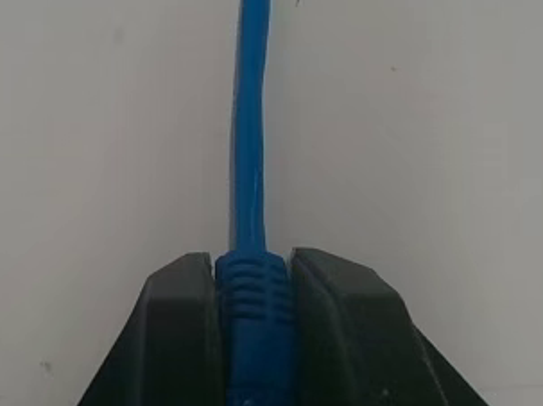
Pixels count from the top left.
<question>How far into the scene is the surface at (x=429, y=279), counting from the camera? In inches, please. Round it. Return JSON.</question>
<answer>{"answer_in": 4}</answer>
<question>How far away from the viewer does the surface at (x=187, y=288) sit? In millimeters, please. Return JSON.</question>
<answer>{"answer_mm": 77}</answer>
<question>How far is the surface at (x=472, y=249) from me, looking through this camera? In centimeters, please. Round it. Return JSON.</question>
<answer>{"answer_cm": 11}</answer>
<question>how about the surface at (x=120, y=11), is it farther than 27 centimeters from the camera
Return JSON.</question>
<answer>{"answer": false}</answer>
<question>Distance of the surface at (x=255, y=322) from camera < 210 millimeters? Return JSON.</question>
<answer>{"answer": true}</answer>
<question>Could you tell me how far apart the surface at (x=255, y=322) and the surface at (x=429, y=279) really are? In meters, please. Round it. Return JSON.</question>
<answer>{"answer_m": 0.03}</answer>
